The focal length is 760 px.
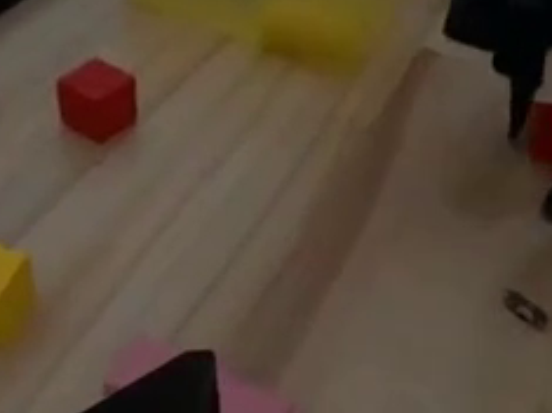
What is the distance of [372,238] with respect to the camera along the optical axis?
400 mm

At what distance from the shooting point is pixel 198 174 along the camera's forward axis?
422mm

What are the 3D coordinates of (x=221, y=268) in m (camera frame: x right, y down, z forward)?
(-0.026, 0.031, 0.374)

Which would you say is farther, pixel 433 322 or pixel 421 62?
pixel 421 62

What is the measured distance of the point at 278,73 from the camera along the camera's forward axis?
0.497m

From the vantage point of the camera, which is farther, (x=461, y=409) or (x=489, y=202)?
(x=489, y=202)

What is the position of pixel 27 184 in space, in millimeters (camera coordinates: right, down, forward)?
(-126, -11, 404)

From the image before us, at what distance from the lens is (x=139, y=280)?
365 mm

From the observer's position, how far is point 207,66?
1.619 feet

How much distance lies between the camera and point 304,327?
0.353 metres

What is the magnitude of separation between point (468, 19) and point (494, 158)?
0.329 feet

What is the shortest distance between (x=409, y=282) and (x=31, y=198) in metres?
0.195

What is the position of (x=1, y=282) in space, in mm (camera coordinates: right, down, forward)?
(-111, 32, 319)

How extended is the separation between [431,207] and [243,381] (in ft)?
0.515

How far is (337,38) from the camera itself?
49.2 cm

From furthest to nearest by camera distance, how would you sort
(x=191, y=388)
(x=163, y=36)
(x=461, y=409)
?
1. (x=163, y=36)
2. (x=461, y=409)
3. (x=191, y=388)

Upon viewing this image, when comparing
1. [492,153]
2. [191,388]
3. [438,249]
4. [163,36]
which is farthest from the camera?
[163,36]

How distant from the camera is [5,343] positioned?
0.332 m

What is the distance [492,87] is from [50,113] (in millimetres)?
283

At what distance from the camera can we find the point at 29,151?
42.2 cm

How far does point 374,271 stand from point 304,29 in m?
0.186

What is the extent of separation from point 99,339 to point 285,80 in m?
0.222

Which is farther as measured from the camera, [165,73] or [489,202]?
[165,73]
